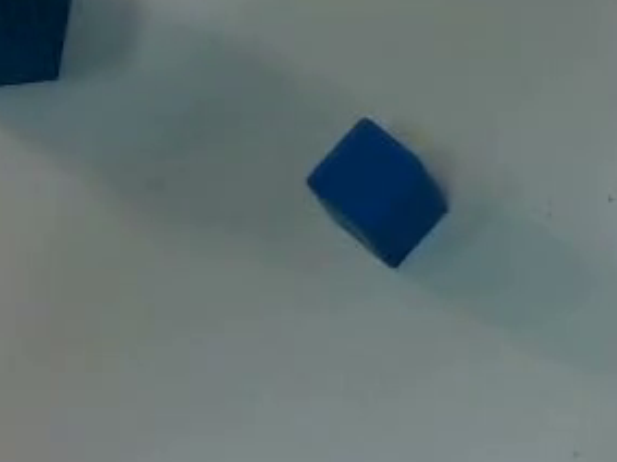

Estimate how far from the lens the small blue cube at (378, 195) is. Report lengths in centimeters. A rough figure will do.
41 centimetres.
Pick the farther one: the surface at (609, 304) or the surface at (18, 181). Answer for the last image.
The surface at (18, 181).
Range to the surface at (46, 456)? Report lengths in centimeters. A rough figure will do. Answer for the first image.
44 centimetres.
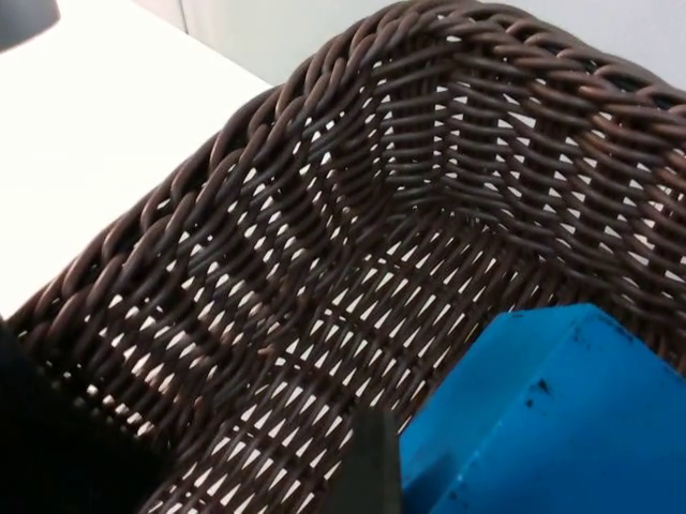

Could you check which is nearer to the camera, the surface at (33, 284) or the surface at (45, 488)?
The surface at (45, 488).
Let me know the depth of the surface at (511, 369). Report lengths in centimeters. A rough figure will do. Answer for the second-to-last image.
40 centimetres.
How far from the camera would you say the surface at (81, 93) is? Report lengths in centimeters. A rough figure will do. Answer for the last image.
57 centimetres.
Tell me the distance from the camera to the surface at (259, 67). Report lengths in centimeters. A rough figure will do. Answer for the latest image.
56 centimetres.
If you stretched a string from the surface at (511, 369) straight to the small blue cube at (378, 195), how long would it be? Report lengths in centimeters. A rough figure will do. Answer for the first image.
7 centimetres.
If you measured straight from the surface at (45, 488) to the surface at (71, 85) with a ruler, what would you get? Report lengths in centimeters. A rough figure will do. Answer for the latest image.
49 centimetres.
